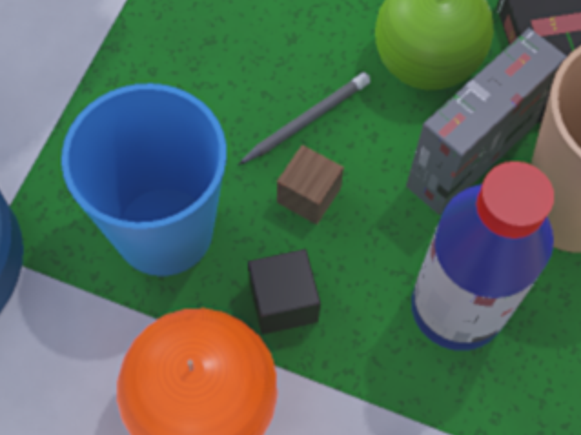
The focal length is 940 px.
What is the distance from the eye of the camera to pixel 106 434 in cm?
49.6

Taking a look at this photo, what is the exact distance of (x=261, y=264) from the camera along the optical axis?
1.651 feet

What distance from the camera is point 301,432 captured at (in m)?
0.50

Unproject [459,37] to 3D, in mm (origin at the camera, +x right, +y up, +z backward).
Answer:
(95, 101, -539)

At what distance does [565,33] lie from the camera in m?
0.58

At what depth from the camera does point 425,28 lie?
0.54 metres

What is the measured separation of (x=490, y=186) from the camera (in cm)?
40.4

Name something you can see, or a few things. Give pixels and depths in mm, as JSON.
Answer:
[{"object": "cube", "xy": [308, 184], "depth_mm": 530}, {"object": "bottle", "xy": [485, 257], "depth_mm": 422}, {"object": "box", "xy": [483, 121], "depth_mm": 496}]

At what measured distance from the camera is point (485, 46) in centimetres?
55.3

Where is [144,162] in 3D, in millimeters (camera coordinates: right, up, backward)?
(-82, 30, -530)

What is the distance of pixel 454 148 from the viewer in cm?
49.0
